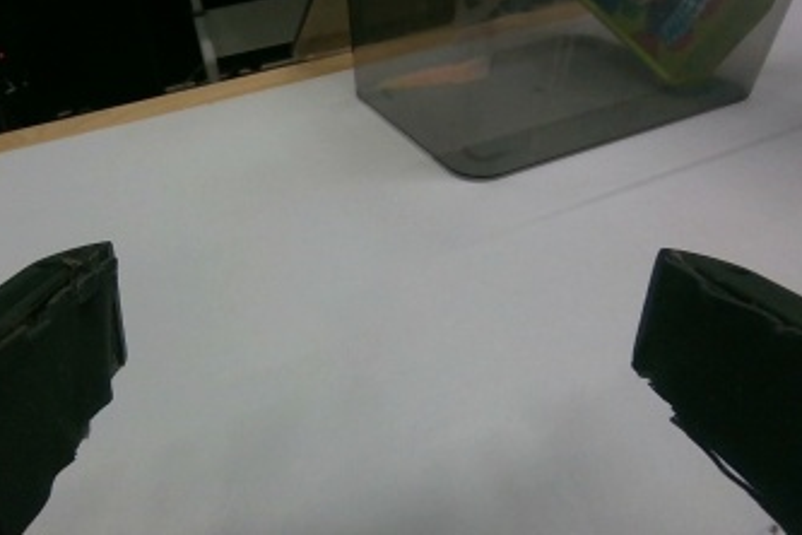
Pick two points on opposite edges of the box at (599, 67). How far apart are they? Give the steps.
Physical size ≈ 25.3 cm
Endpoints: (355, 67), (759, 67)
Size in pixels = 759 − 355 = 404 px
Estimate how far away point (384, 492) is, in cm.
16.2
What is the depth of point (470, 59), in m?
0.25
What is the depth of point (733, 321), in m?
0.07
